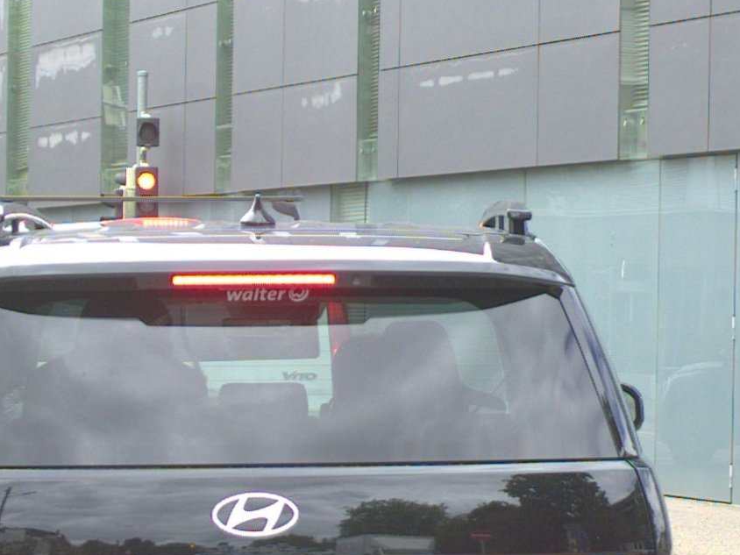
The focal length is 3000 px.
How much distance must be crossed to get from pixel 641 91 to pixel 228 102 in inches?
397

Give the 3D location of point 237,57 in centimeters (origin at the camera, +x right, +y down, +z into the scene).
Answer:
(-149, -245, 3387)

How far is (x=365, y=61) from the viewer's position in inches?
1205

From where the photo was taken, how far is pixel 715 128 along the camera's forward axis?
78.5 feet

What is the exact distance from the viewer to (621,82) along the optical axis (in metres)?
25.4

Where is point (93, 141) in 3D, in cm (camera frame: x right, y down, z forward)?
(-356, -174, 3889)

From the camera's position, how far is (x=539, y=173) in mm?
27200

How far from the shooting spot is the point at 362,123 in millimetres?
30455

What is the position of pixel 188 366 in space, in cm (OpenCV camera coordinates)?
(-48, 24, 797)

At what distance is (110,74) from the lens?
38.2 metres

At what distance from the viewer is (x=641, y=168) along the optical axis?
2539cm

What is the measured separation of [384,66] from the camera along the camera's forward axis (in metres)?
30.2

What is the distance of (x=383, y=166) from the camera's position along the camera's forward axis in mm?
30092
